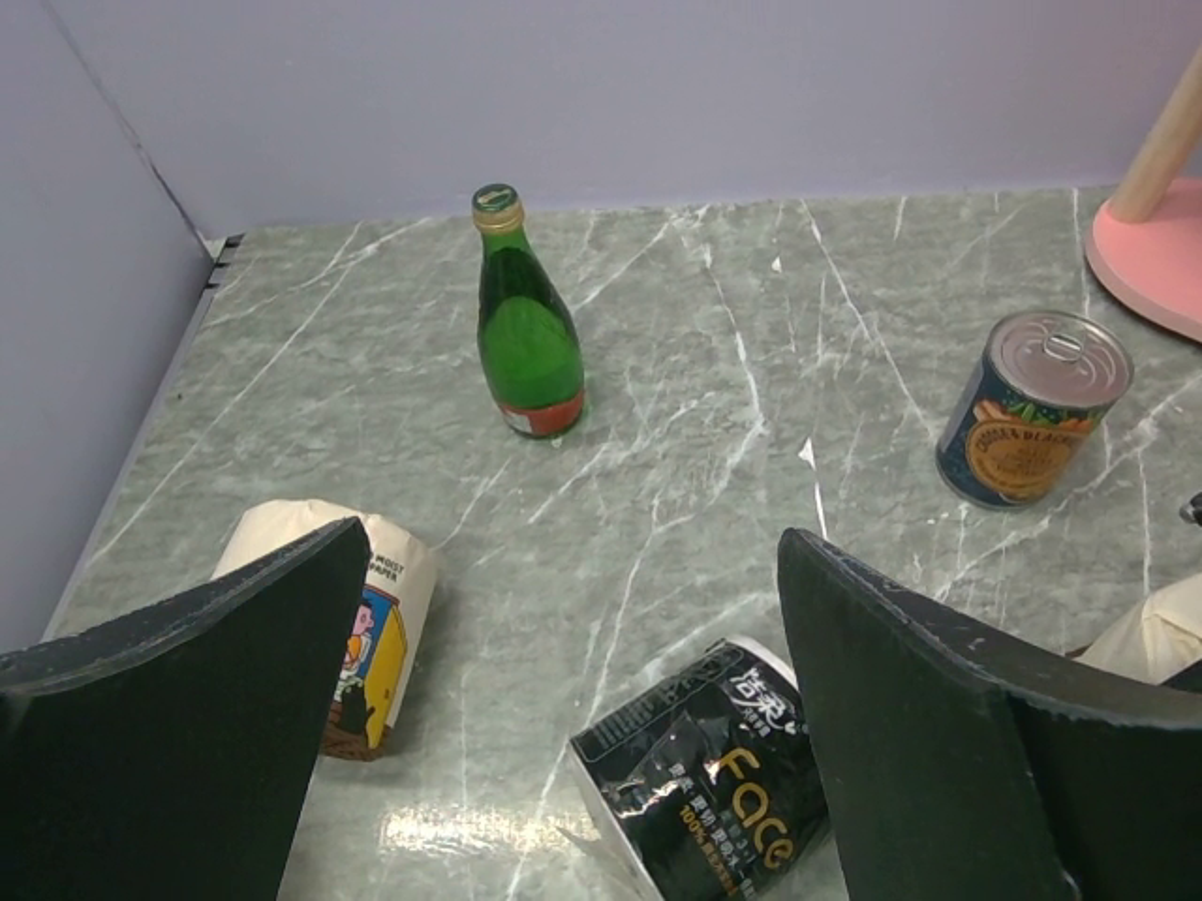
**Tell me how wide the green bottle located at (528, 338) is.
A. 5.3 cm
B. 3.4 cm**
A. 5.3 cm

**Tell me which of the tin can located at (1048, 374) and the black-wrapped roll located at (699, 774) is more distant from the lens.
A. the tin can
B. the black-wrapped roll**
A. the tin can

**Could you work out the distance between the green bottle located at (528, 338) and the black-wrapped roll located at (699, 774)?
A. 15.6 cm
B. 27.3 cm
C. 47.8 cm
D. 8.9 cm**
B. 27.3 cm

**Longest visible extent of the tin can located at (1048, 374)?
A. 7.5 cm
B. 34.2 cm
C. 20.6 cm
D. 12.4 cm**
D. 12.4 cm

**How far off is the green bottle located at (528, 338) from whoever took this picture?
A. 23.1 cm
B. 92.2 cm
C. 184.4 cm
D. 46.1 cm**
D. 46.1 cm

